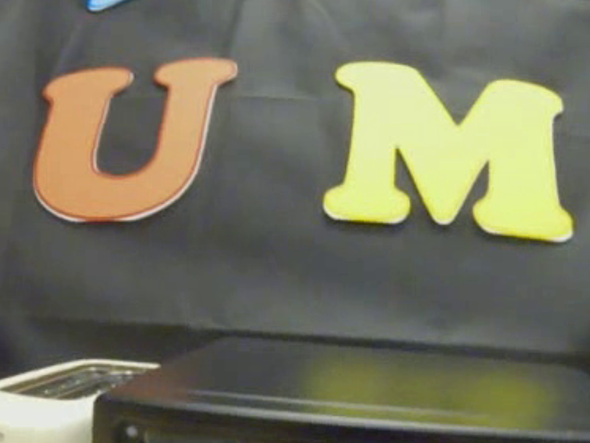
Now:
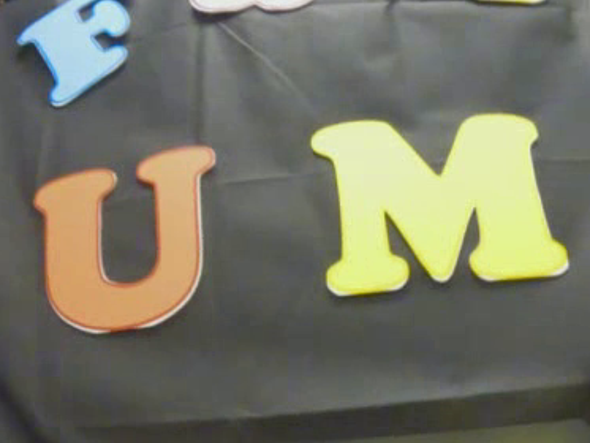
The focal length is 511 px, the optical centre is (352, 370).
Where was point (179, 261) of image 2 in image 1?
[176, 161]
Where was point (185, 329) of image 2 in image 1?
[165, 228]
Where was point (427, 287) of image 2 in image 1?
[426, 227]
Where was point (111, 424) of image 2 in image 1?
[65, 317]
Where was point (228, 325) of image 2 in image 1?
[211, 229]
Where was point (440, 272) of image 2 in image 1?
[442, 215]
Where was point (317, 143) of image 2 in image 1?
[342, 75]
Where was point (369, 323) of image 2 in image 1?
[358, 253]
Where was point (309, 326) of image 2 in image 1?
[295, 244]
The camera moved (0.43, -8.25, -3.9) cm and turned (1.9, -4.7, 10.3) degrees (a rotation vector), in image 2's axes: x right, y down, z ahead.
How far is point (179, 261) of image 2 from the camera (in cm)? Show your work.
Match in image 1: (176, 161)
Lens distortion: too large to triangulate
Depth ≈ 67.7 cm
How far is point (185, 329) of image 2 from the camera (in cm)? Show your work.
Match in image 1: (165, 228)
Lens distortion: too large to triangulate
Depth ≈ 67.9 cm
